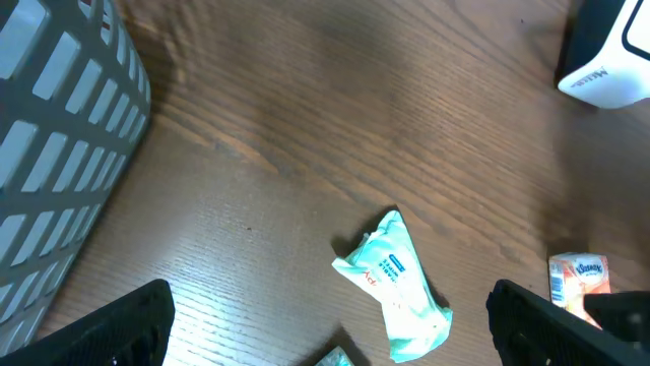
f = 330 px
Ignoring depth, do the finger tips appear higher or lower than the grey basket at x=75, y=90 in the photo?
Lower.

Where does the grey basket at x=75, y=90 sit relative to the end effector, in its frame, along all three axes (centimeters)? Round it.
Left by 10 cm; up by 5 cm; forward by 7 cm.

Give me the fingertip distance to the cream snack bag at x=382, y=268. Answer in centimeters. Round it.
19 cm.

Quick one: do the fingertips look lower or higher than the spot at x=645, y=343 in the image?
Higher.

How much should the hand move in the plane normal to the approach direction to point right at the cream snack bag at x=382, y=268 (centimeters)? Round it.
Right by 5 cm; down by 11 cm.

